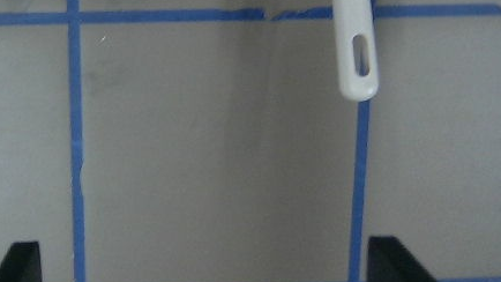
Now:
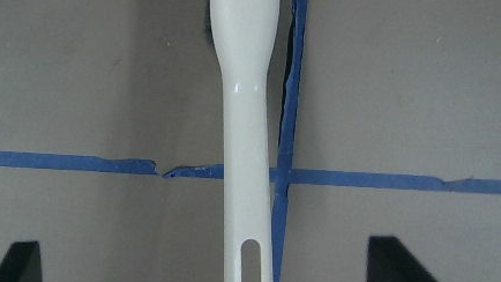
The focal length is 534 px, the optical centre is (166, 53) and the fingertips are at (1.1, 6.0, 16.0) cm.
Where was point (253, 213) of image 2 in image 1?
[359, 15]
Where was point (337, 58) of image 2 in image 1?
out of view
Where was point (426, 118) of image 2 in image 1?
out of view
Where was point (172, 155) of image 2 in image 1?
[277, 2]
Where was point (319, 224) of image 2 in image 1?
[398, 50]
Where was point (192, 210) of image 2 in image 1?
[295, 46]
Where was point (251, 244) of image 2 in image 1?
[359, 38]
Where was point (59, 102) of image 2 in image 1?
out of view
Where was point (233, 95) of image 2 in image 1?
out of view
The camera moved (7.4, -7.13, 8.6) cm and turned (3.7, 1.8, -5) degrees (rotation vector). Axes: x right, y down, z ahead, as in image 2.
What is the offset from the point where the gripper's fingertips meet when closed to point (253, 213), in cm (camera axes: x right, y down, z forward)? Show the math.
Same point in image 1: (359, 15)
Lens distortion: small
Without the rotation = (359, 15) rotated by (-3.7, -1.8, 5) degrees = (341, 66)
Shift in y = 66 - 213 = -147 px
Pixels from centre = 66 - 53 = 13 px
Depth = (focal length * move down - pixels from centre * move ahead) / shift = (534 * (-7.13) - 13 * 8.6) / (-147) = (-3807.42 - 111.8) / (-147) = -3919.22 / (-147) = 26.7 cm
Right of the camera = (x - centre x) * depth / focal length = (253 - 166) * 26.7 / 534 = 4.4 cm
Down from the camera = (y - centre y) * depth / focal length = (213 - 53) * 26.7 / 534 = 8.0 cm
Offset = (right, down, depth) - fingertips = (4.4, 8.0, 26.7) - (1.1, 6.0, 16.0) = (3.3, 2.0, 10.7) cm
Between the fingers? no
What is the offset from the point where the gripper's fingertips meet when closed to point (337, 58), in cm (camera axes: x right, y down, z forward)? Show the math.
Same point in image 1: out of view, so can't triangulate
Estimated depth ≈ 34.1 cm
Right of the camera = (x - centre x) * depth / focal length = (337 - 166) * 34.1 / 534 = 10.9 cm
Down from the camera = (y - centre y) * depth / focal length = (58 - 53) * 34.1 / 534 = 0.3 cm
Offset = (right, down, depth) - fingertips = (10.9, 0.3, 34.1) - (1.1, 6.0, 16.0) = (9.8, -5.7, 18.1) cm
Between the fingers? no
